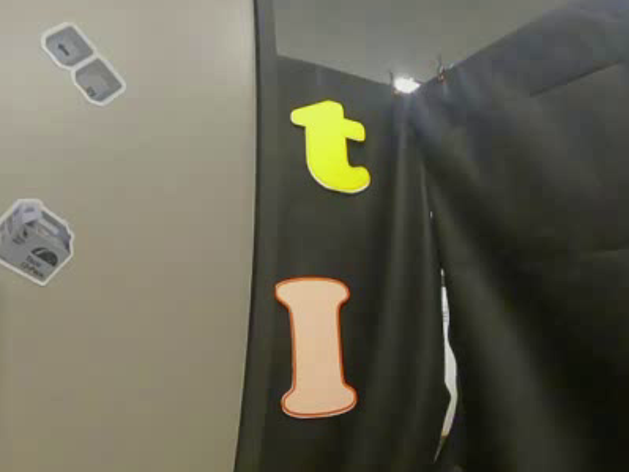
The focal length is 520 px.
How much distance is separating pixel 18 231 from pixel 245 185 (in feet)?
0.537

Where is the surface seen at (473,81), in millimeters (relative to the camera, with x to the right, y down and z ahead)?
(387, -391, 1062)

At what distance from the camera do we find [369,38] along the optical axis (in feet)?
4.275

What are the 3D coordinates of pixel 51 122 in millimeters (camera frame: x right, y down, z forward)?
(-167, -90, 292)

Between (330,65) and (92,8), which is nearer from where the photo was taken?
(92,8)

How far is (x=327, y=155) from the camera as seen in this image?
3.598 ft

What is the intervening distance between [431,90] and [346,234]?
481 mm

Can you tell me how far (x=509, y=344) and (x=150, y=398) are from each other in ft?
2.584

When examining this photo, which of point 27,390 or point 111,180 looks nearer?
point 27,390

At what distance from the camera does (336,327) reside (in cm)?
96.7

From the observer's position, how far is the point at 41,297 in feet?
0.880

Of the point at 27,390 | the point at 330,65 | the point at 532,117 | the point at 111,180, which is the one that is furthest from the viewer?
the point at 330,65

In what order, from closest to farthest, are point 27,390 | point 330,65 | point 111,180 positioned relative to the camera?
point 27,390
point 111,180
point 330,65

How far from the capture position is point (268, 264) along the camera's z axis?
36.0 cm

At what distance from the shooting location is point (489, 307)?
0.966 m

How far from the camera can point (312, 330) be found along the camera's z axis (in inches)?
37.04

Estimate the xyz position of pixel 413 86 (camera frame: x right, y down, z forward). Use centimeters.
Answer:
(29.0, -44.6, 128.5)

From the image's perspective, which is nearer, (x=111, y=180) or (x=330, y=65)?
(x=111, y=180)

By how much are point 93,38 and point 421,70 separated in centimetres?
117.9

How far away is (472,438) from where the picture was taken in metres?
0.935

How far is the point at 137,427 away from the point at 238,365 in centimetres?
8.5

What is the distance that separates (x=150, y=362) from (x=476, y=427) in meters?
0.844

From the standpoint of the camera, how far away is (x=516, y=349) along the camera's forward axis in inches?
34.95
